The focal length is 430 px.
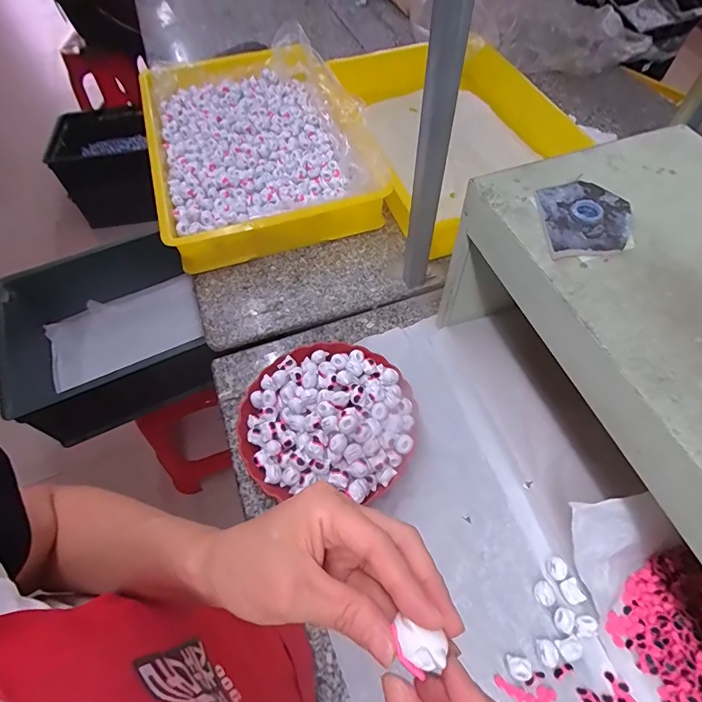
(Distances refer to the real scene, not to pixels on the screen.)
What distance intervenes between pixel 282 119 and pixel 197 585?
0.987 metres

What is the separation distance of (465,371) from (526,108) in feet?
2.462

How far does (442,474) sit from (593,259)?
0.335m

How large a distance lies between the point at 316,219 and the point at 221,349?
28.7 centimetres

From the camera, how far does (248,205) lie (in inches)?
31.66

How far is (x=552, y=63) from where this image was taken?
1.133 m

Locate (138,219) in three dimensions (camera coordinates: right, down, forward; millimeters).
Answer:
(-1082, -672, 2178)

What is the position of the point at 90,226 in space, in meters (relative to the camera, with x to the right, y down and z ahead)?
(-1.376, -0.657, 2.258)

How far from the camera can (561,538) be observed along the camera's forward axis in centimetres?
53.4

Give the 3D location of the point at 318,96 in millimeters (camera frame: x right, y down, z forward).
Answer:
(-71, -549, 923)

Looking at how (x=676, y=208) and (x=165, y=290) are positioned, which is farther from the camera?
(x=165, y=290)

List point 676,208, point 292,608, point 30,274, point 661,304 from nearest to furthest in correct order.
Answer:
point 292,608 < point 661,304 < point 676,208 < point 30,274

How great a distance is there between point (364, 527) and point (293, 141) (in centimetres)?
89.3

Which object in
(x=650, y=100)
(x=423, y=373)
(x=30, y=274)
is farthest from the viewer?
(x=650, y=100)

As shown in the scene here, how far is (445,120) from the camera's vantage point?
0.510m

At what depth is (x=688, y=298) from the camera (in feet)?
1.251

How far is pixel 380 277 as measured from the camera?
788mm

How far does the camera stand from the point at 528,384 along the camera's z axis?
2.048 ft

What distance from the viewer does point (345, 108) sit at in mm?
890

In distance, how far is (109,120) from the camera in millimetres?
2046

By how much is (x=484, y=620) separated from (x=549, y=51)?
1.322 meters

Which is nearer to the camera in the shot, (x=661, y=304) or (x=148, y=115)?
(x=661, y=304)

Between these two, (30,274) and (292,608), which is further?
(30,274)
